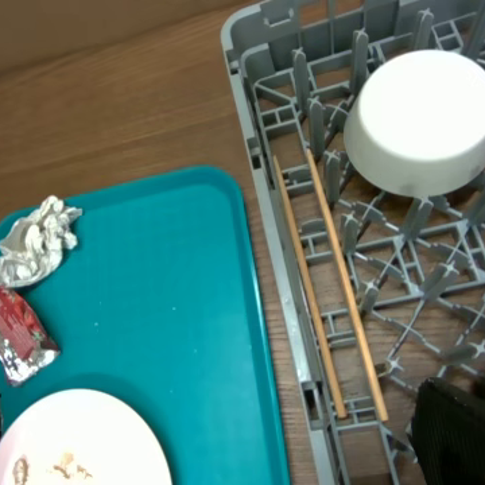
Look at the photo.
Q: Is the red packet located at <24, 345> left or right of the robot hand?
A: left
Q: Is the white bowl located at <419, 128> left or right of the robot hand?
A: right
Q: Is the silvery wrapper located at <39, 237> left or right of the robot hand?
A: left
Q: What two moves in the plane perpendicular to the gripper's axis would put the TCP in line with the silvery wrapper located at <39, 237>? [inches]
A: left: 7.0 inches, down: 4.7 inches
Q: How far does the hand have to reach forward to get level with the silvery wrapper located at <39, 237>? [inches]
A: about 13.8 inches
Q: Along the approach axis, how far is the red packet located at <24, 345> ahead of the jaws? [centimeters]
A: about 27.3 centimeters
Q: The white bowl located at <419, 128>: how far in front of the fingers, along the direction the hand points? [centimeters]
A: about 26.0 centimeters
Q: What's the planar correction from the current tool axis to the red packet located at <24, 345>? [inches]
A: left: 7.0 inches, down: 7.9 inches
